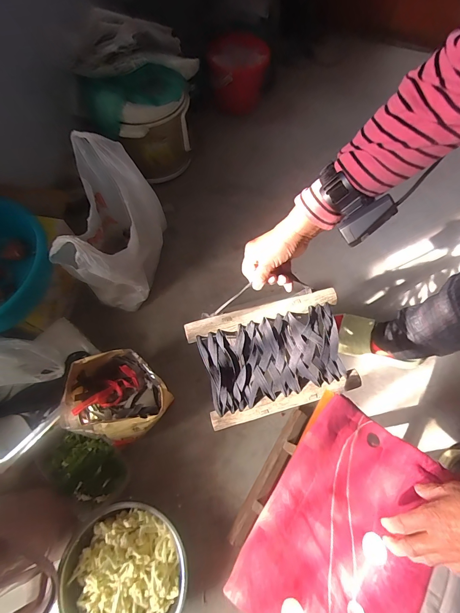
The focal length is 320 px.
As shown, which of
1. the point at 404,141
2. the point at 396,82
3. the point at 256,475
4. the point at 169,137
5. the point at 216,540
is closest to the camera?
the point at 404,141

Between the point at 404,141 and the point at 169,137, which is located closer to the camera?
the point at 404,141

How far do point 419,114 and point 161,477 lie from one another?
2.581 ft

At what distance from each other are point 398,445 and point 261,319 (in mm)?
289

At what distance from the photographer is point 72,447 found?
28.73 inches

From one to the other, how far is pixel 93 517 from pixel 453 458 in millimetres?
781

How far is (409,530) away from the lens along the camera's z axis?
15.07 inches

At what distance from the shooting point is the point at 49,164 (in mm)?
1053

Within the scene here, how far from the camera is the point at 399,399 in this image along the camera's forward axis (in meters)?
0.797

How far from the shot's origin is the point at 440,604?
397 millimetres

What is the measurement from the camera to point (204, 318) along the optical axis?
56.2 centimetres

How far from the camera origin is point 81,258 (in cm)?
59.7

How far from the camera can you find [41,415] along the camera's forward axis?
735mm

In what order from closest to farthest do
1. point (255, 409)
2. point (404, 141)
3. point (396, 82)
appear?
point (404, 141), point (255, 409), point (396, 82)

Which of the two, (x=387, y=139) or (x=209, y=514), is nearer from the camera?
(x=387, y=139)

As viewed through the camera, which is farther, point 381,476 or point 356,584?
point 381,476

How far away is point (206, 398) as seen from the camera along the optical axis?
0.820m

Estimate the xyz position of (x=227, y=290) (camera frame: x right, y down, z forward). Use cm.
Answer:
(-0.8, -4.7, 94.0)

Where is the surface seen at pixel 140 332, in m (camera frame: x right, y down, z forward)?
(-0.244, 0.072, 0.865)

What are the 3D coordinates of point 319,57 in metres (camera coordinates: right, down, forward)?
(0.381, -1.063, 1.357)

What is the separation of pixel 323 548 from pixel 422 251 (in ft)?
2.871

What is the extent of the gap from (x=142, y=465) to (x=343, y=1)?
1.784 metres

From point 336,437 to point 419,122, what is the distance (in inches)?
16.51
